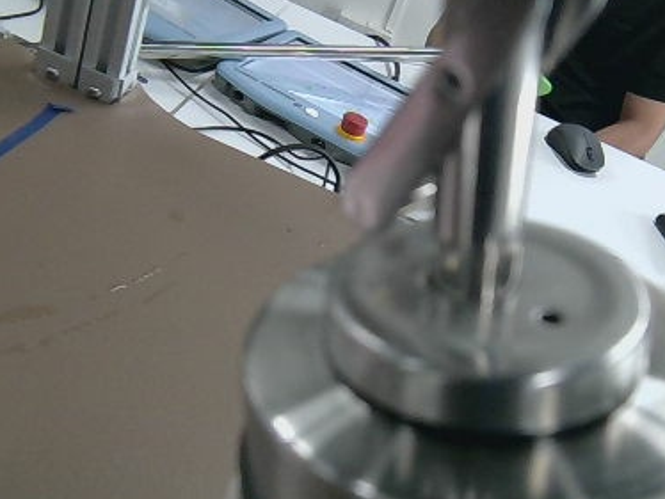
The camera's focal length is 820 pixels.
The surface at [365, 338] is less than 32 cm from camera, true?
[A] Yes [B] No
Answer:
A
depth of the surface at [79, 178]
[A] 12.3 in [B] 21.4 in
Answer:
B
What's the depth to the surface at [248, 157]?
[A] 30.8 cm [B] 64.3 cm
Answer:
B
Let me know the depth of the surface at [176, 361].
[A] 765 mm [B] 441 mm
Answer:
B
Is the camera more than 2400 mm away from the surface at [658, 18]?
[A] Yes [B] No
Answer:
B
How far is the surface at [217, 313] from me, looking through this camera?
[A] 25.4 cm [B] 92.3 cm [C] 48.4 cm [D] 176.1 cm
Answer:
C
